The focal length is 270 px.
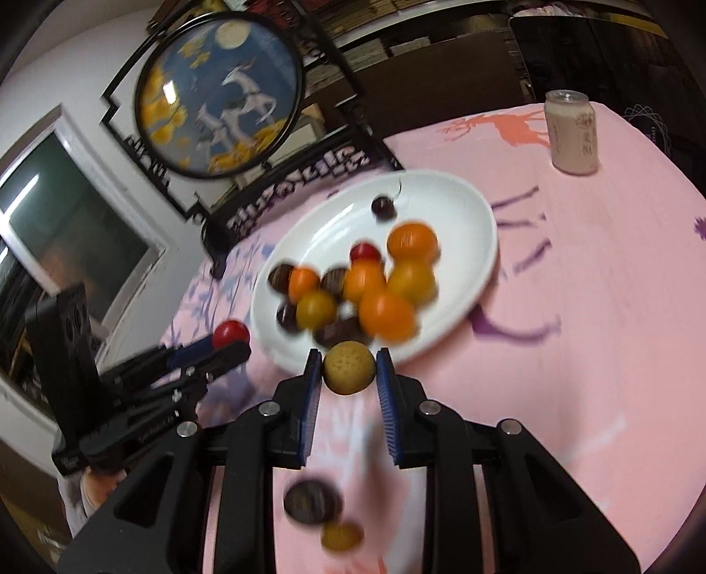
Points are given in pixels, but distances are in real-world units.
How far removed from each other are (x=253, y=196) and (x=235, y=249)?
121 mm

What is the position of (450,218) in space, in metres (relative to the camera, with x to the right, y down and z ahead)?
(0.099, -0.068, 0.248)

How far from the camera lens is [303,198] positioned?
48.6 cm

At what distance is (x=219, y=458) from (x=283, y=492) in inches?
5.98

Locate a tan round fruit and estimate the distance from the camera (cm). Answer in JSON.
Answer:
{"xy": [349, 367], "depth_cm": 11.5}

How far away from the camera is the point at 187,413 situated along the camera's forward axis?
119 millimetres

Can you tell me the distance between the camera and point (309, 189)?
49.3 centimetres

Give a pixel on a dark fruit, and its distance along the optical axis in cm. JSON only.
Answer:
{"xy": [311, 501], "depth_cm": 13.4}

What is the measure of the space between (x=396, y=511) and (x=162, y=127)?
22.59 inches

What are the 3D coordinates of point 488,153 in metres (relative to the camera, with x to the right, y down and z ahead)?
(0.192, -0.186, 0.306)

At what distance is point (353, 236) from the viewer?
1.044 ft

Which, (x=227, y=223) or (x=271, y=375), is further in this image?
(x=227, y=223)

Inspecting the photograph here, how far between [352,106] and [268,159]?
16.3cm

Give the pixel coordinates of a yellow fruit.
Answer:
(340, 537)

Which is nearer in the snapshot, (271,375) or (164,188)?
(271,375)

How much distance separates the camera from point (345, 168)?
16.98 inches

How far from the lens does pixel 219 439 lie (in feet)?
0.213

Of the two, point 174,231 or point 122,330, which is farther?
point 174,231

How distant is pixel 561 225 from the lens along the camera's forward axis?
0.607 feet

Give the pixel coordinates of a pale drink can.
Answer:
(572, 133)

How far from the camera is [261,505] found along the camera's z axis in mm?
41
